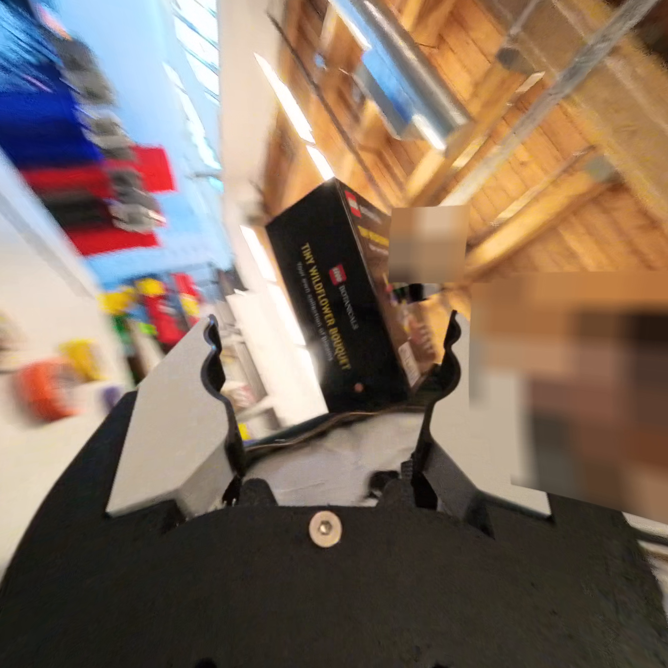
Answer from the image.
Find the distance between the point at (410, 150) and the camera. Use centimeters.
The point at (410, 150) sits about 284.9 centimeters away.
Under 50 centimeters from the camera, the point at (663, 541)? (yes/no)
No.
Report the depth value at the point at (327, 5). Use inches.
121.8 inches.
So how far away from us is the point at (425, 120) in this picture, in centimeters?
Maybe 181.7 centimeters.
